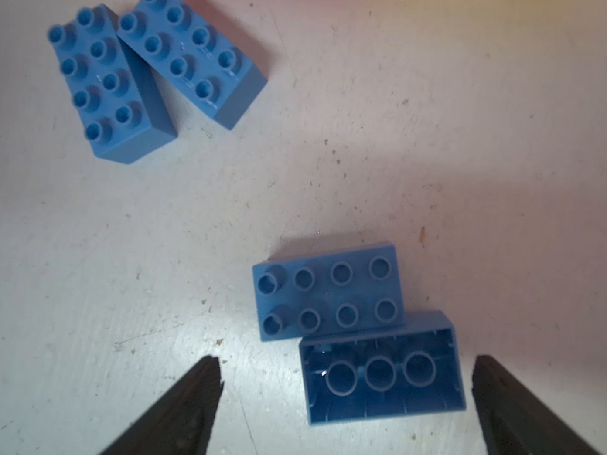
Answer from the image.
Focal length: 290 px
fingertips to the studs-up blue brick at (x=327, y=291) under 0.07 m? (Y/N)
Y
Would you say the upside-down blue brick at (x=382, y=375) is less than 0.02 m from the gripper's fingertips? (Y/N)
N
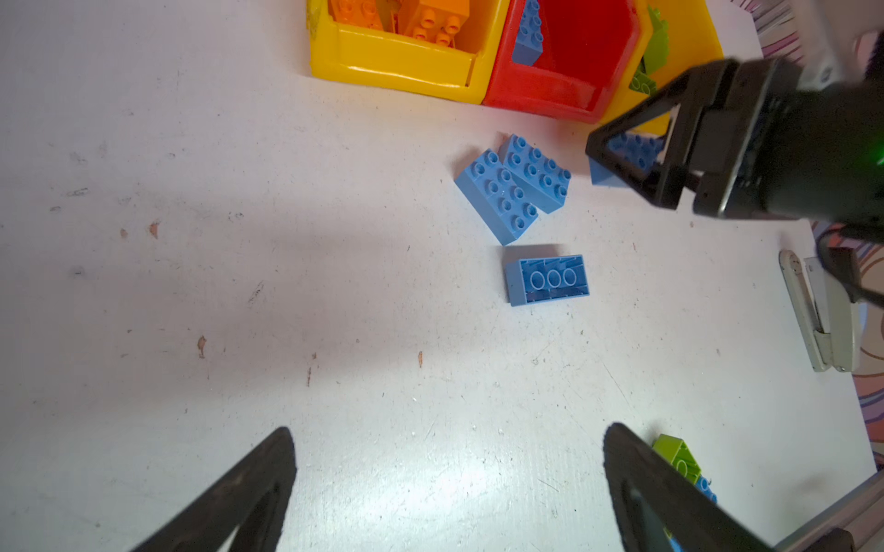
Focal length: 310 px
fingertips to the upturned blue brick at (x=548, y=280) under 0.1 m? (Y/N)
N
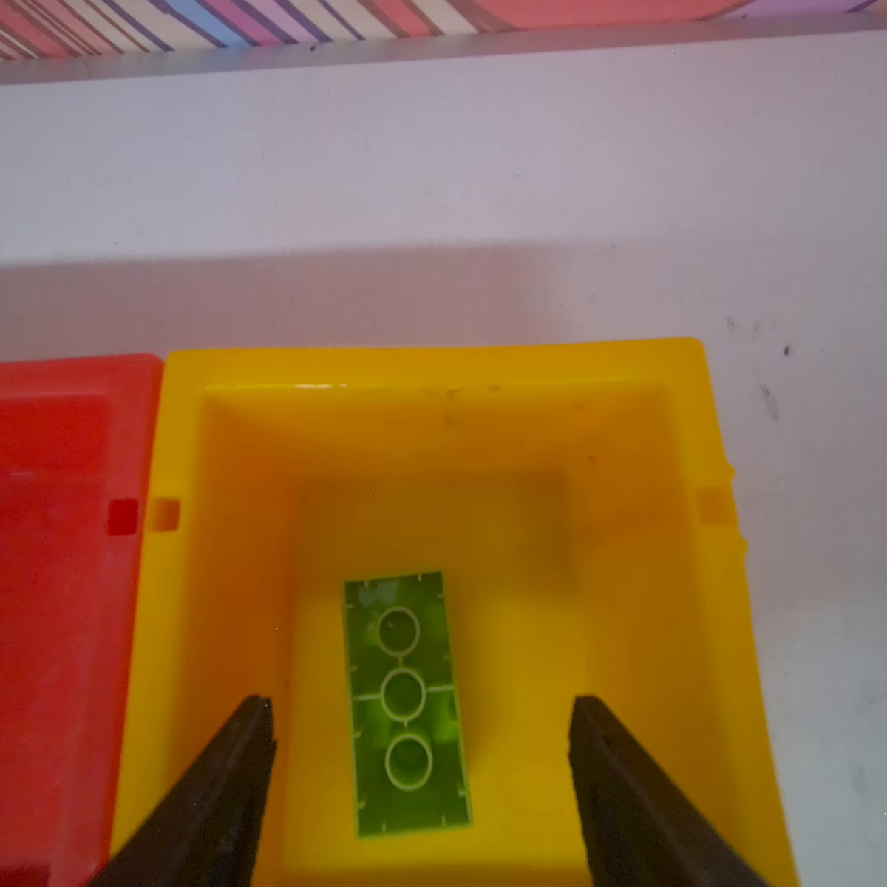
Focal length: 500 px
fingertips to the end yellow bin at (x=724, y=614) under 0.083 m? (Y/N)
Y
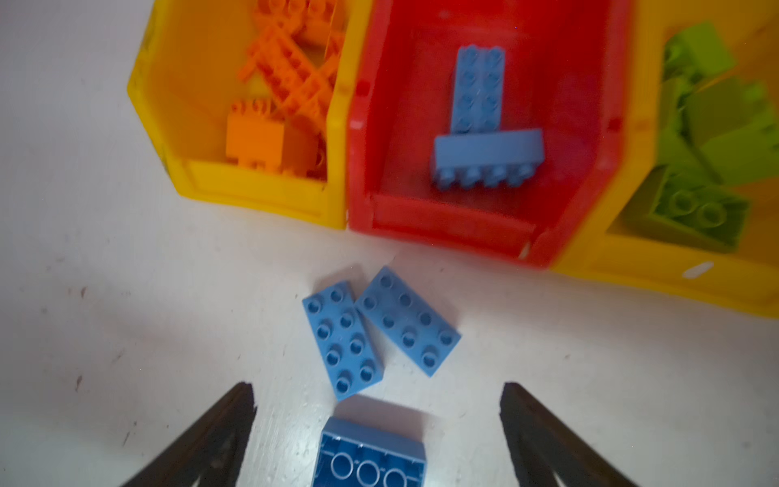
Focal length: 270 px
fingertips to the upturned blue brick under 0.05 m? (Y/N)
N
